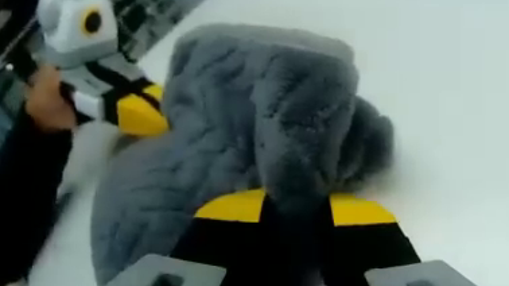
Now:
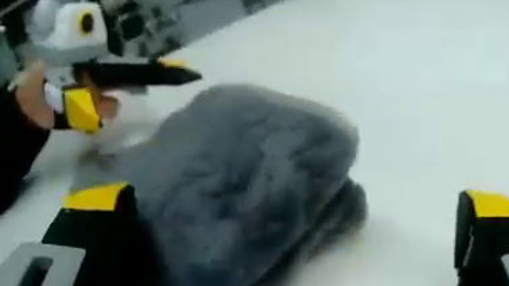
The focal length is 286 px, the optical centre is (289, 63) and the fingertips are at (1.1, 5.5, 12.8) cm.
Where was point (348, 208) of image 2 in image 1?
[367, 149]
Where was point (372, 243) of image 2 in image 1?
[404, 188]
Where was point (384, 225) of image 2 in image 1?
[416, 164]
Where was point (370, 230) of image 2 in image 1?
[403, 171]
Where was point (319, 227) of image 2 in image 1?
[339, 177]
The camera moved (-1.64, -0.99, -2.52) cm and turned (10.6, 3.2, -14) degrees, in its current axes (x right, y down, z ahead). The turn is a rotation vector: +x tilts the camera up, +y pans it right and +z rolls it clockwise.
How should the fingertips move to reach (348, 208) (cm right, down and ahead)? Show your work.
Match in image 1: (367, 149)
Lens distortion: too large to triangulate
Estimated depth ≈ 16.1 cm
Right of the camera ≈ 3.7 cm
Down from the camera ≈ 9.1 cm
From the fingertips = (right, down, depth) − fingertips = (3.7, 9.1, 16.1) − (1.1, 5.5, 12.8) = (2.6, 3.6, 3.3) cm
Between the fingers? no
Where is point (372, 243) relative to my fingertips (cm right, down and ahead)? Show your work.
Match in image 1: (404, 188)
Lens distortion: too large to triangulate
Estimated depth ≈ 13.5 cm
Right of the camera ≈ 4.7 cm
Down from the camera ≈ 10.3 cm
From the fingertips = (right, down, depth) − fingertips = (4.7, 10.3, 13.5) − (1.1, 5.5, 12.8) = (3.6, 4.8, 0.7) cm
Between the fingers? no
